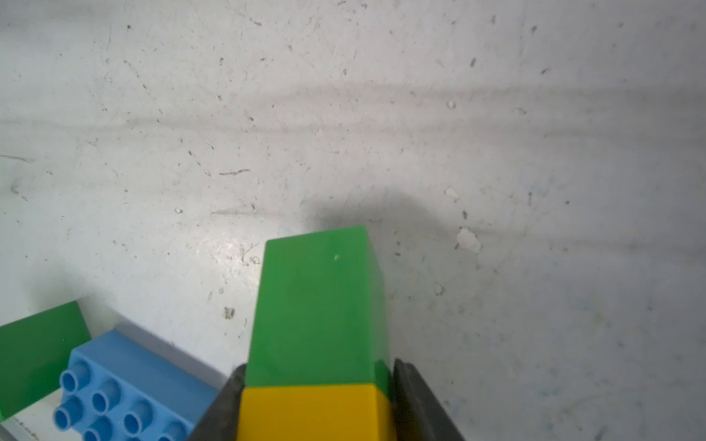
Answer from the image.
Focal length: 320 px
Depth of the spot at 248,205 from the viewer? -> Approximately 122 millimetres.
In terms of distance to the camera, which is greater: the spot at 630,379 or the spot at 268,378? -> The spot at 630,379 is farther.
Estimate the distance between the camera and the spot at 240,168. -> Estimated at 121 millimetres.
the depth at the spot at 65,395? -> 123 millimetres.
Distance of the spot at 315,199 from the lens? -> Looks like 118 millimetres.
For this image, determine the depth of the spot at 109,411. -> Its depth is about 120 millimetres.
